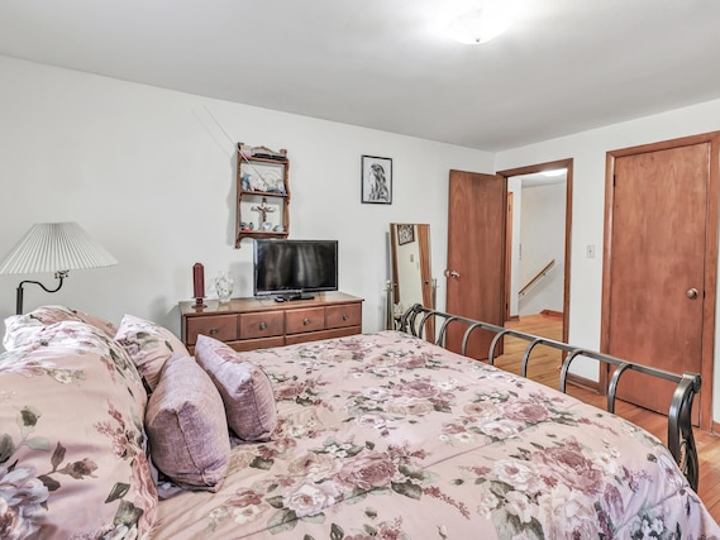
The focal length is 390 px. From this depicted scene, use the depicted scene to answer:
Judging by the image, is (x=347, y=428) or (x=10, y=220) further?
(x=10, y=220)

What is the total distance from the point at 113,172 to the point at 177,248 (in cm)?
63

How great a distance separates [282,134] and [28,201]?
174cm

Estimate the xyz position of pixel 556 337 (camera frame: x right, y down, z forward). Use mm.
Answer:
(2895, 985, 5598)

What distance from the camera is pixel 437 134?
3.72 meters

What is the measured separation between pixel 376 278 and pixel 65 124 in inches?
101

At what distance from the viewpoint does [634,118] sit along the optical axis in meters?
3.08

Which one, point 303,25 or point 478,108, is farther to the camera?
point 478,108

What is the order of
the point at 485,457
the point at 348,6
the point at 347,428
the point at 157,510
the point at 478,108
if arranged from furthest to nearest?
the point at 478,108 → the point at 348,6 → the point at 347,428 → the point at 485,457 → the point at 157,510

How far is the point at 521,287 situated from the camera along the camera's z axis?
23.2ft

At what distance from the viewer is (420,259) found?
384 centimetres

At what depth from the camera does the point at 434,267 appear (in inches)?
158

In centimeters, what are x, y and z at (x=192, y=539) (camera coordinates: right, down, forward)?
(-32, 52, 76)

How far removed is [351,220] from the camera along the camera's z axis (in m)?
3.54

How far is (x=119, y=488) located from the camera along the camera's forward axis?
0.72 meters

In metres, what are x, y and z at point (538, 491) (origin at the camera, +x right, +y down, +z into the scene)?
(0.44, 0.54, 0.93)

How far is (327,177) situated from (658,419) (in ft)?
10.9

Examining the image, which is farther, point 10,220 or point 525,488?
point 10,220

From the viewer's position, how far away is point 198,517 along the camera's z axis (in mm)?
825

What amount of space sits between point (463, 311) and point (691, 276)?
1919 millimetres

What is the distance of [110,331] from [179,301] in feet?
4.30

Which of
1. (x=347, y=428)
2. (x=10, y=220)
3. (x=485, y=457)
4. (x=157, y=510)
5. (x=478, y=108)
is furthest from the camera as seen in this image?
(x=478, y=108)

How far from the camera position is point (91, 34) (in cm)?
203
